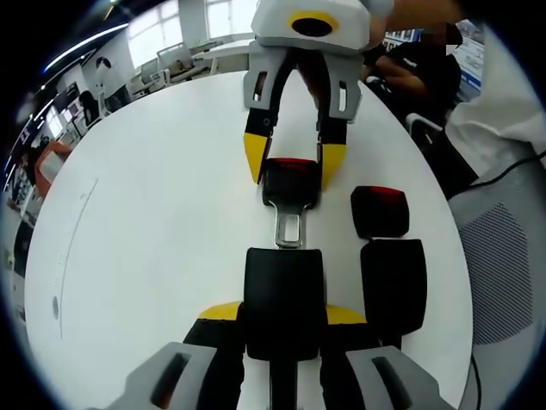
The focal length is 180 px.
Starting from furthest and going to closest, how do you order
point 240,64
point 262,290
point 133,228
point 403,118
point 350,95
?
point 240,64, point 403,118, point 133,228, point 350,95, point 262,290

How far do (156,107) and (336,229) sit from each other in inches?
19.03

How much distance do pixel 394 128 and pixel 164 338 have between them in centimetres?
41.7

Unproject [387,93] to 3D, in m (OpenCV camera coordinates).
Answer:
(0.548, -0.560, 0.634)

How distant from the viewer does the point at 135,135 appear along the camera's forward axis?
0.272 meters

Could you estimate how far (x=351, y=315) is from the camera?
0.076 metres

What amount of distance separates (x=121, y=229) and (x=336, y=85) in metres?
0.258

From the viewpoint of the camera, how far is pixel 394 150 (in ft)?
0.702

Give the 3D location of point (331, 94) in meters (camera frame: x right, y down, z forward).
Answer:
(0.045, -0.089, 0.121)

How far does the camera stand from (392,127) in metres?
0.249

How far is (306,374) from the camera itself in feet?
0.281

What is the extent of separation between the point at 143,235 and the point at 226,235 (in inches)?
3.73

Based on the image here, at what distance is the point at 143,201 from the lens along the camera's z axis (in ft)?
0.576

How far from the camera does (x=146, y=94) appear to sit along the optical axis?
1.863m

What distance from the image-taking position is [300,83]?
0.344m

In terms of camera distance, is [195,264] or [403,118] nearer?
[195,264]

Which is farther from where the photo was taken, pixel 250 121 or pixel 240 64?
pixel 240 64

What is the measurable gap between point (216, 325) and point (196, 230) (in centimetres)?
9.8

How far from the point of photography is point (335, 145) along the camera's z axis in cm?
13.9

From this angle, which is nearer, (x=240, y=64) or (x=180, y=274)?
(x=180, y=274)

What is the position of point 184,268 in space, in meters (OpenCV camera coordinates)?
(-0.075, 0.052, 0.134)

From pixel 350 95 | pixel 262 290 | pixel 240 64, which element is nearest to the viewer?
pixel 262 290

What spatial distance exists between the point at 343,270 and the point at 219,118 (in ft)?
0.888
